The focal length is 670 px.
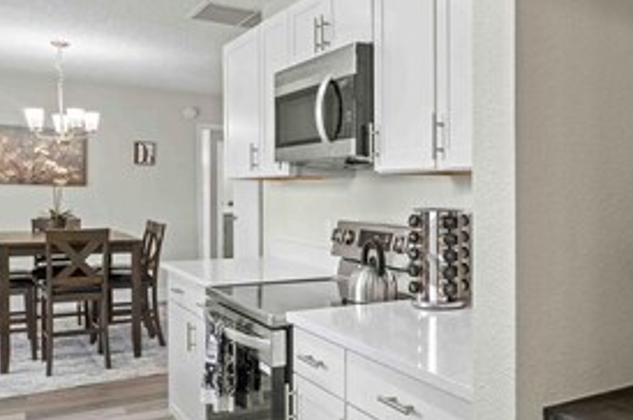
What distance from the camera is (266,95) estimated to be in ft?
11.9

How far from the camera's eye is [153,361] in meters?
5.50

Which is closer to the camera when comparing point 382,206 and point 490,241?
point 490,241

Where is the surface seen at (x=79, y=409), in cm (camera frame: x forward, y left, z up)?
(445, 132, -116)

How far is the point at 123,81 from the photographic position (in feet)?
26.5

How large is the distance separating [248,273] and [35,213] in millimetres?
5291

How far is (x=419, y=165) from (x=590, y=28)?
42.2 inches

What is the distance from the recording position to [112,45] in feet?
19.8

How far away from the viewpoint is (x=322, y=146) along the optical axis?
282 centimetres

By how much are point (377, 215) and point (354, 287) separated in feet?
1.73

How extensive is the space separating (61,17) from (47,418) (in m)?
2.69

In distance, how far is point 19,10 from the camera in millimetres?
5047

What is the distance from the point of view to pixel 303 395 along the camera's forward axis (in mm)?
2140

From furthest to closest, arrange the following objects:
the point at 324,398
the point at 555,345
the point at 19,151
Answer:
the point at 19,151, the point at 324,398, the point at 555,345

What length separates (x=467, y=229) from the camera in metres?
2.29

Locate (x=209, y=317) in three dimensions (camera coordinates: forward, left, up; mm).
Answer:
(2945, 406, -433)

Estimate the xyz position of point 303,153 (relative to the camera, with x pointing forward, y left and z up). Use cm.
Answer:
(303, 4, 25)

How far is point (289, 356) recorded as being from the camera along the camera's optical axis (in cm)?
222

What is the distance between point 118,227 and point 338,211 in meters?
5.43

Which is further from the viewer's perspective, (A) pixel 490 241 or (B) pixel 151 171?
(B) pixel 151 171

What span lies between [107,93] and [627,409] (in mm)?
7919

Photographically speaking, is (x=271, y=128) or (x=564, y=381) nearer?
(x=564, y=381)

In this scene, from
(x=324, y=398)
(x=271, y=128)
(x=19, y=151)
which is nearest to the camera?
(x=324, y=398)
